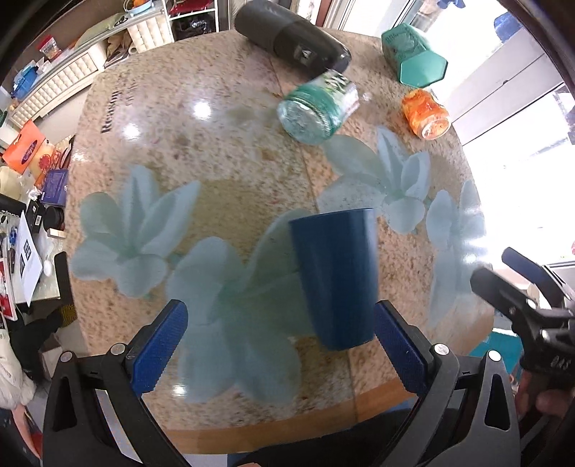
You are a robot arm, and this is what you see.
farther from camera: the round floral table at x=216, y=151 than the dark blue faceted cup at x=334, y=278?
Yep.

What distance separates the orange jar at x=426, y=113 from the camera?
About 211 millimeters.

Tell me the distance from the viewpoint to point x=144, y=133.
About 215 millimeters.

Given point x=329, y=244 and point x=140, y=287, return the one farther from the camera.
Point x=140, y=287.

